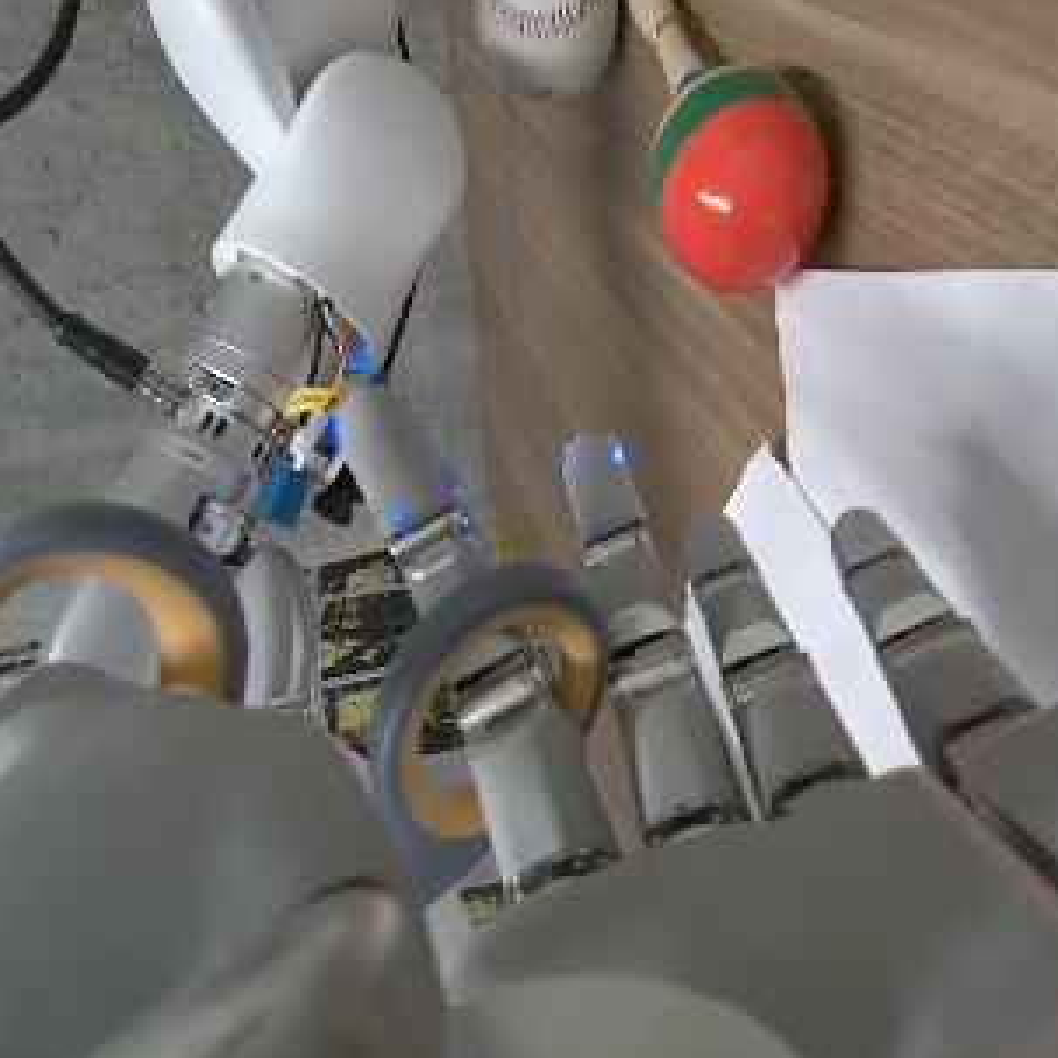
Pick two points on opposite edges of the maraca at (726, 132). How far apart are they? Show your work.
True size ≈ 4.9 cm
Endpoints: (655, 141), (814, 122)
Size in the image = sqrt((814 - 655)^2 + (141 - 122)^2) = 160 px
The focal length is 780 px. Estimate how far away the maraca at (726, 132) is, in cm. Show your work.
Distance = focal length * true size / size in the image = 780 * 4.9 / 160 = 23.9 cm
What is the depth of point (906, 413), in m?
0.239
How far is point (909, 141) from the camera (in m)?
0.223
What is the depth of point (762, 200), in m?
0.233
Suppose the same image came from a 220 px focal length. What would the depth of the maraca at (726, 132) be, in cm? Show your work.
Distance = focal length * true size / size in the image = 220 * 4.9 / 160 = 6.7 cm
